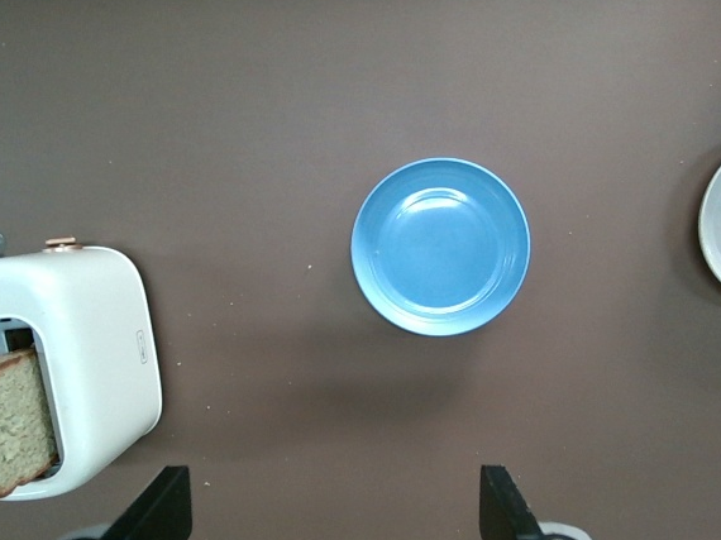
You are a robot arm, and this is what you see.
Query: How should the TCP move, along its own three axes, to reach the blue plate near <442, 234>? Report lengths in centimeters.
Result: 9.3 centimeters to the right, 9.0 centimeters up and 40.6 centimeters forward
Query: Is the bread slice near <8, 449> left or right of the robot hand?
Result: Left
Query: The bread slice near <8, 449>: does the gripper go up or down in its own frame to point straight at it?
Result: Down
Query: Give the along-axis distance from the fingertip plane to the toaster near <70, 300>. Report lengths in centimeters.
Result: 27.8 centimeters
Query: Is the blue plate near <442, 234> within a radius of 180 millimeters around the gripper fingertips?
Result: Nope
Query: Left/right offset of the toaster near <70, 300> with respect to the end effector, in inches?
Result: 10.2 inches to the left
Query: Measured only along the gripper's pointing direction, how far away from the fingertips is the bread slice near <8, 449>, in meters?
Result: 0.230 meters
